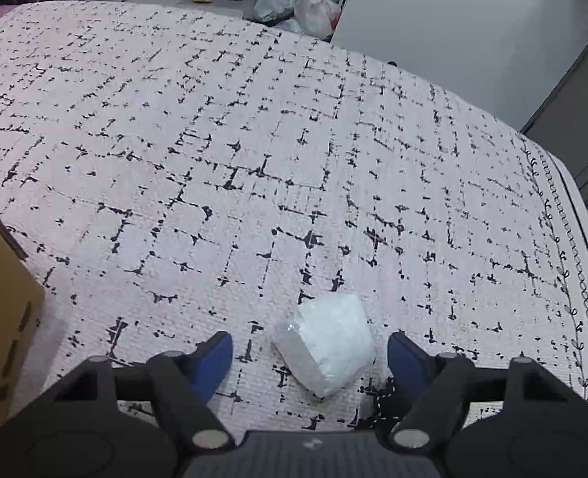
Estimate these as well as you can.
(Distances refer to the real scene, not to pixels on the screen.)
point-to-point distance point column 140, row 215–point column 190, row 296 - 5.9cm
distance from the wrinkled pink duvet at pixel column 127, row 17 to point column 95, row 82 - Not in this picture
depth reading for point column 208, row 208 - 19.7cm
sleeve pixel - Sleeve not visible
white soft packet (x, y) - column 325, row 344
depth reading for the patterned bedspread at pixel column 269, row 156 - 23.3cm
